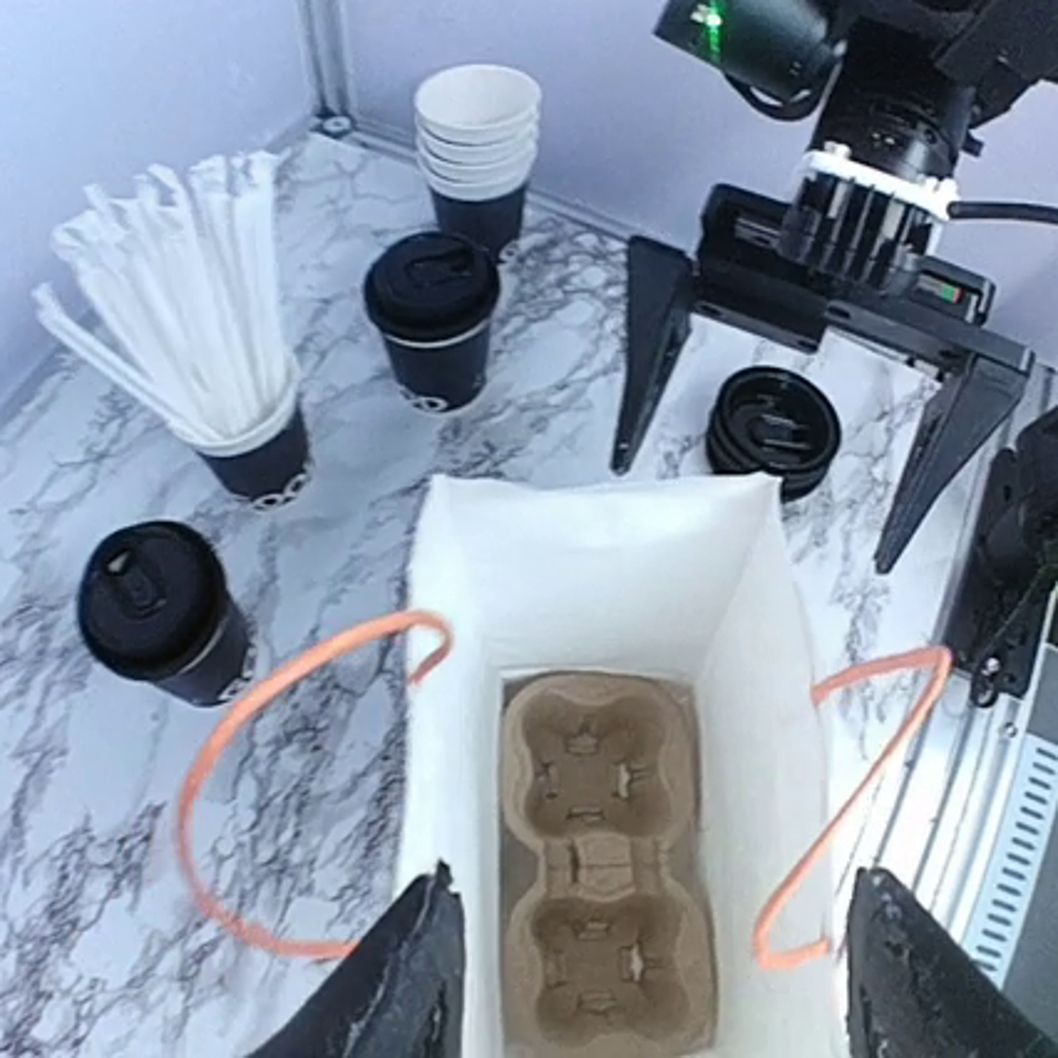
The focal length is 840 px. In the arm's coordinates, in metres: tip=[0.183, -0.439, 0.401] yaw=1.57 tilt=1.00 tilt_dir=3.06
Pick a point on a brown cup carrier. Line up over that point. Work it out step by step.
Brown cup carrier: pixel (607, 935)
Going straight down, the gripper lands at: (571, 941)
Offset right in the image ~ 0.020 m
Offset up in the image ~ 0.005 m
Image right, in the arm's axes = (cos(yaw), sin(yaw)) = (cos(1.57), sin(1.57)) = (0.001, 1.000)
Image up, in the arm's axes = (-sin(yaw), cos(yaw)) = (-1.000, 0.001)
Move = offset right * image right + offset up * image up = 0.020 * (0.001, 1.000) + 0.005 * (-1.000, 0.001) = (-0.005, 0.020) m
Goal = tip + move = (0.183, -0.439) + (-0.005, 0.020) = (0.178, -0.419) m
Length of the move = sqrt((-0.005)**2 + 0.020**2) = 0.021 m
Lined up to begin with (within 0.02 m)? 0.021 >= 0.02, so no
